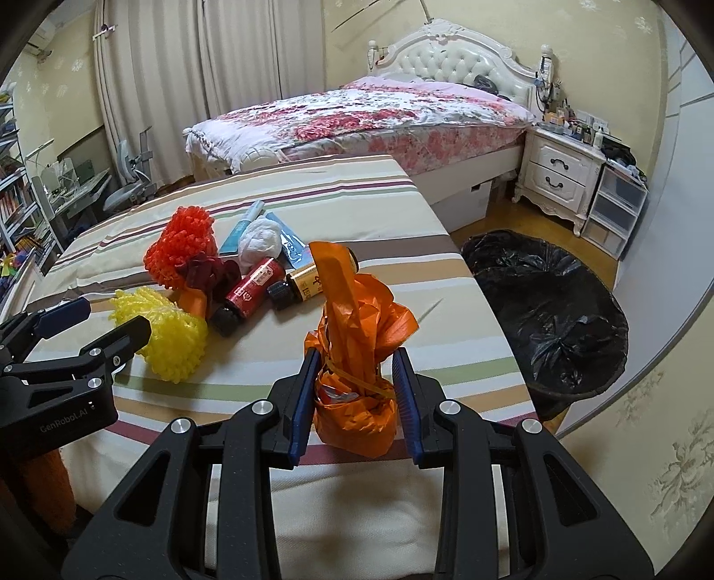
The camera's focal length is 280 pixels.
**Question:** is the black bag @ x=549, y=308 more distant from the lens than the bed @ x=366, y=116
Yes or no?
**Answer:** no

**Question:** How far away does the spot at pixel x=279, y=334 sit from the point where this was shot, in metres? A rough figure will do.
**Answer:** approximately 0.19 m

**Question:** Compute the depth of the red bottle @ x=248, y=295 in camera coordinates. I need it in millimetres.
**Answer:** approximately 191 mm

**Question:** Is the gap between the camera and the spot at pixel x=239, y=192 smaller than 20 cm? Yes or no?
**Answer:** no

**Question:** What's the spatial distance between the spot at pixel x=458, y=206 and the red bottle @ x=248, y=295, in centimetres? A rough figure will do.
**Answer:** approximately 128 cm

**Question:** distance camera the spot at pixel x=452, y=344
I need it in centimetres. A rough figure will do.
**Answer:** approximately 17 cm

